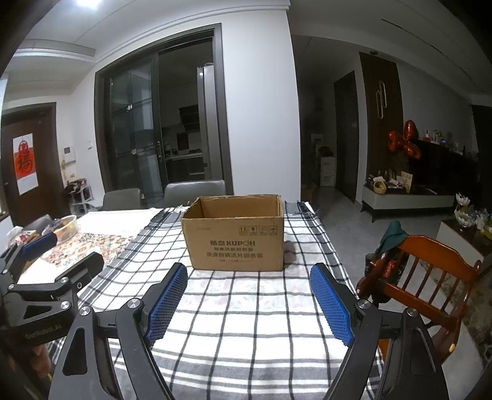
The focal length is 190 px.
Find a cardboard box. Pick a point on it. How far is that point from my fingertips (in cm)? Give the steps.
Where the fingertips would meet: pixel (250, 264), depth ≈ 12.9 cm
Cardboard box: pixel (229, 232), depth ≈ 41.0 cm
Forward = object depth - fingertip depth = 41.0 - 12.9 = 28.1 cm
Right of the fingertips ≈ -4.3 cm
Down from the fingertips ≈ 0.8 cm
Distance = √(forward² + right² + down²) = √(28.1² + (-4.3)² + 0.8²) = 28.4 cm
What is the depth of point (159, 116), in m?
1.518
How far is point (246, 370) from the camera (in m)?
0.223
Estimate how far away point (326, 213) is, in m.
2.428
